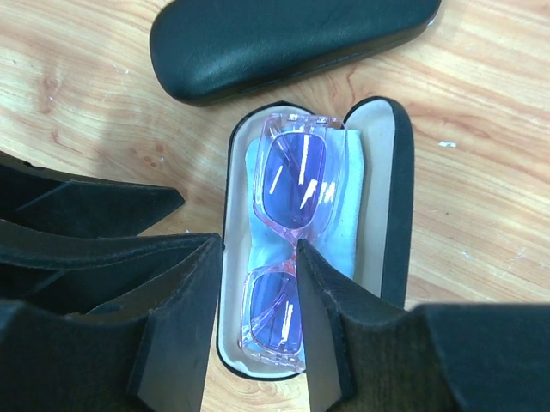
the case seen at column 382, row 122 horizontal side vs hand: right
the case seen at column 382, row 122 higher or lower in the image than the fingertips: higher
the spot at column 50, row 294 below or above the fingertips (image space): below
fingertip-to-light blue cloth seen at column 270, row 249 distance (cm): 3.6
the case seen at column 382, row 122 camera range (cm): 14.9
